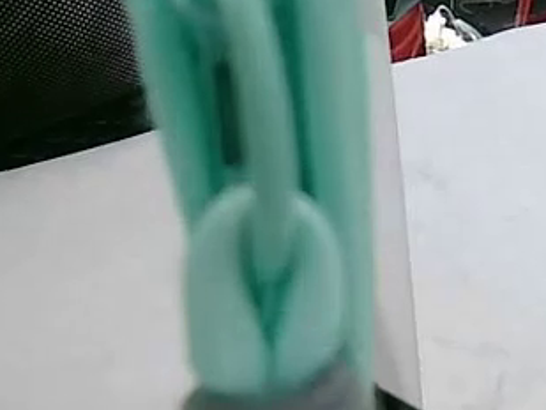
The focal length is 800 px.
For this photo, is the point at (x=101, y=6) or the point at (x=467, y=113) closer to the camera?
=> the point at (x=467, y=113)
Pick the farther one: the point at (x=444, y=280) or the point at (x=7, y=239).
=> the point at (x=7, y=239)
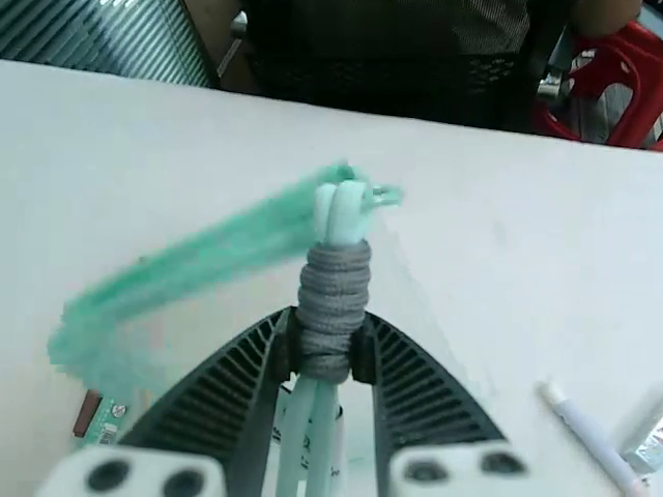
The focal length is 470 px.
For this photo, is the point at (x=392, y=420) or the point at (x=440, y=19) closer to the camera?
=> the point at (x=392, y=420)
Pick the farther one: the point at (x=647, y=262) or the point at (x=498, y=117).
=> the point at (x=498, y=117)
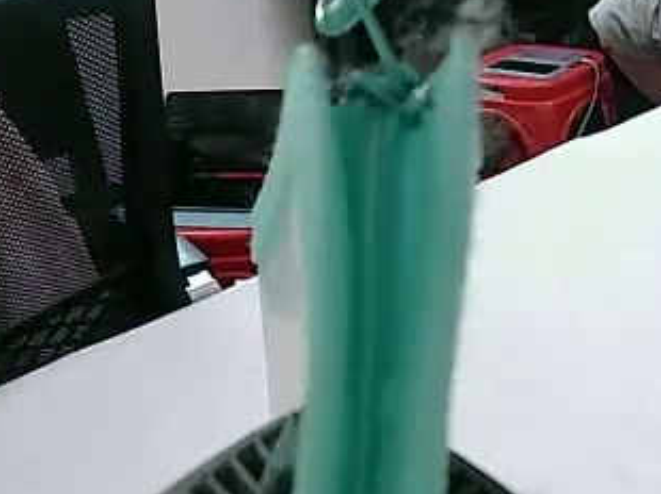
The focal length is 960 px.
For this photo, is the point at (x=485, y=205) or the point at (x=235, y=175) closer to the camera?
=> the point at (x=485, y=205)
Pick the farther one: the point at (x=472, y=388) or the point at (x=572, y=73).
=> the point at (x=572, y=73)
